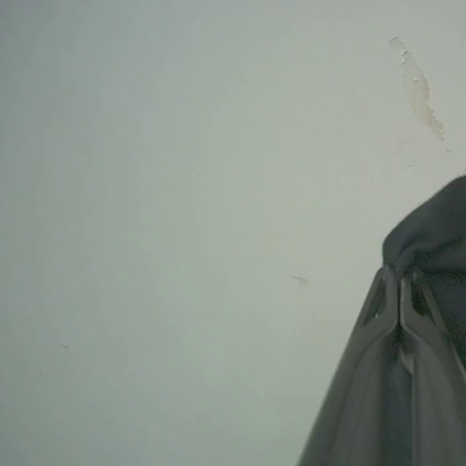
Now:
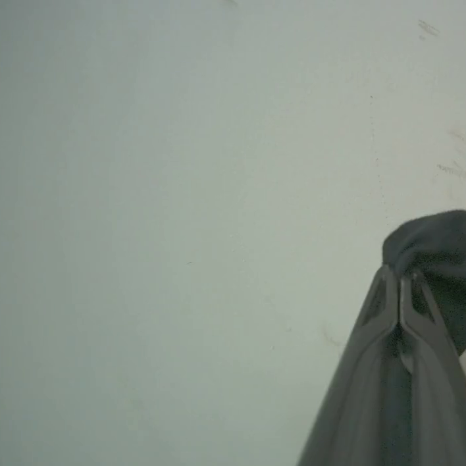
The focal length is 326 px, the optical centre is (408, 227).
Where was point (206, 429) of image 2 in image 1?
out of view
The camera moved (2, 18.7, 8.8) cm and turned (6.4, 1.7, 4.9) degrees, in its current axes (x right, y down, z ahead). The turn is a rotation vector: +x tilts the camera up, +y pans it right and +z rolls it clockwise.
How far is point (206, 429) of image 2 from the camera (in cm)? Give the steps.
Match in image 1: out of view, so can't triangulate
Depth ≈ 19.5 cm
